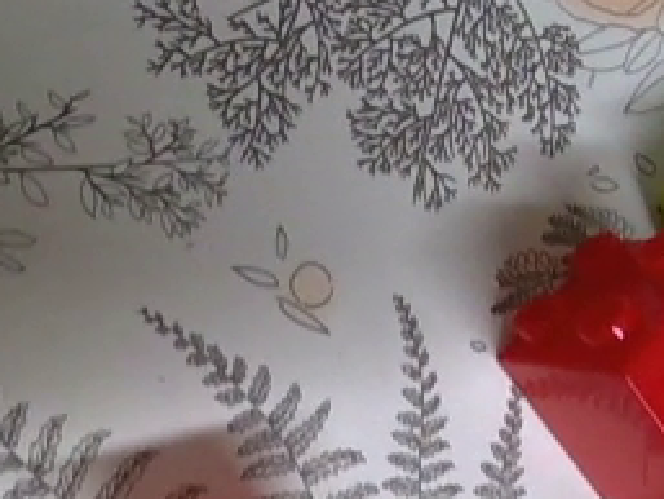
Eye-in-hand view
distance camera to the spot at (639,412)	15.3 centimetres
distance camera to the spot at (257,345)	15.8 centimetres
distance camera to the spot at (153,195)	15.1 centimetres
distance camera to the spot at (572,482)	18.4 centimetres
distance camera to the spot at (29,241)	14.2 centimetres
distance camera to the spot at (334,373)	16.3 centimetres
